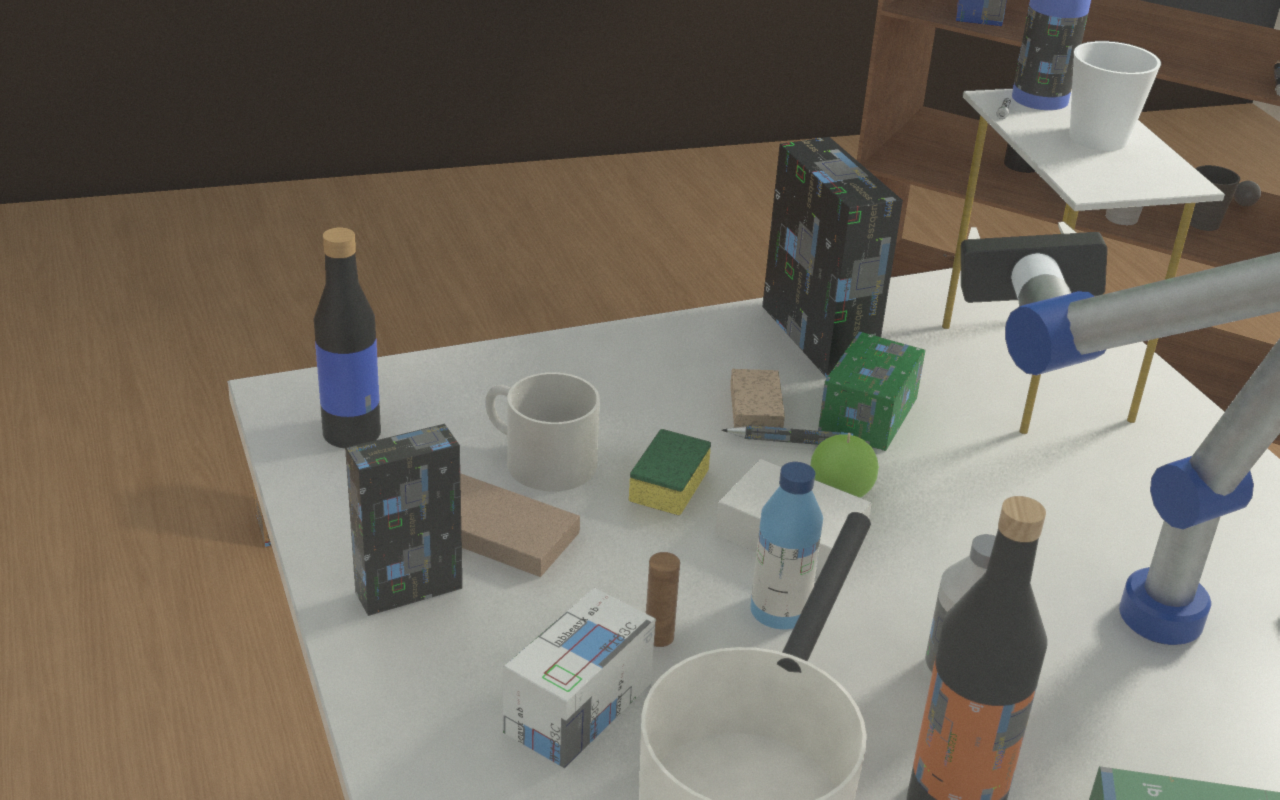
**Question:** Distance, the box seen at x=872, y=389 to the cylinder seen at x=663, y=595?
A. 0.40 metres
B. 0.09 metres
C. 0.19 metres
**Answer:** A

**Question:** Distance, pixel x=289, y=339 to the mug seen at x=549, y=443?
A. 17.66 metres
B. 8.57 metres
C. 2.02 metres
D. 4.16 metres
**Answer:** C

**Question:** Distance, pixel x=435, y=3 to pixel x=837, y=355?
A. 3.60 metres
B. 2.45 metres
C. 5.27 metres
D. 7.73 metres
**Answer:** B

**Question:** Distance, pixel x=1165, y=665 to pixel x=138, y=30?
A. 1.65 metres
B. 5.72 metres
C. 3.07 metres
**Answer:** C

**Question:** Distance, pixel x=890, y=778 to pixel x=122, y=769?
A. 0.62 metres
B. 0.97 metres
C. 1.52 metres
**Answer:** C

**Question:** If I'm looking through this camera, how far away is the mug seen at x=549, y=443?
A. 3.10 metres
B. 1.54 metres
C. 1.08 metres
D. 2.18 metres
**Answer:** B

